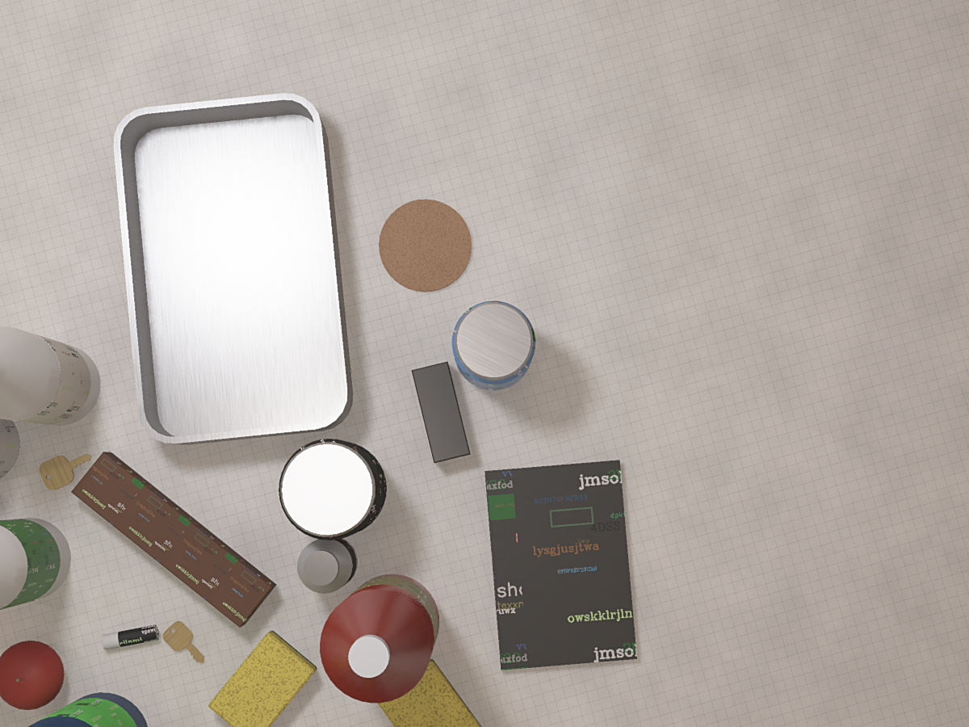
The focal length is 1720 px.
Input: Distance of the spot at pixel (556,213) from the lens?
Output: Approximately 1.61 m.
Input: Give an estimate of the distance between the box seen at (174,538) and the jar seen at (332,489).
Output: Approximately 0.18 m.
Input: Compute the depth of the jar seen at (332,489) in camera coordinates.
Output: Approximately 1.46 m.
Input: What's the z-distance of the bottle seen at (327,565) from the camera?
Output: Approximately 1.48 m.
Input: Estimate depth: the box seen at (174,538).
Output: Approximately 1.55 m.
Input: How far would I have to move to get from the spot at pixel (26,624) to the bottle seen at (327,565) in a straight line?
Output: Approximately 0.31 m.
